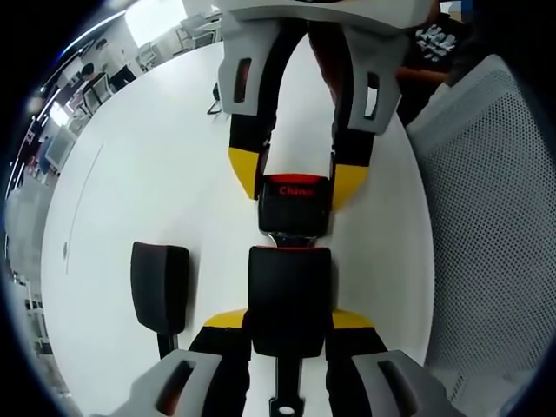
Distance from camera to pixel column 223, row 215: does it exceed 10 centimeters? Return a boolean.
True

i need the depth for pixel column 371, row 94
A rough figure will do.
About 19 centimeters.

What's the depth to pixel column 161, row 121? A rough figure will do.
About 21 centimeters.

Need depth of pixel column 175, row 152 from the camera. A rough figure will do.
About 18 centimeters.

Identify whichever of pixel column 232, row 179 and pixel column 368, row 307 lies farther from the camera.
Pixel column 232, row 179.

